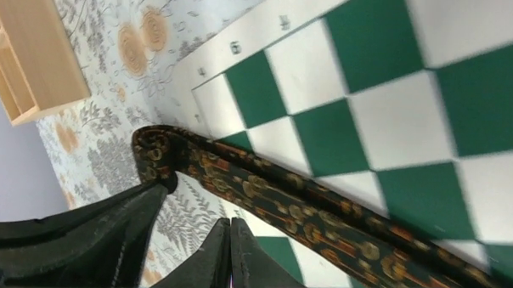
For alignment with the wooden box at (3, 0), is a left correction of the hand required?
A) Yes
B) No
A) Yes
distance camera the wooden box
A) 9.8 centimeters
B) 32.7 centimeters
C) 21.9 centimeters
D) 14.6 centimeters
B) 32.7 centimeters
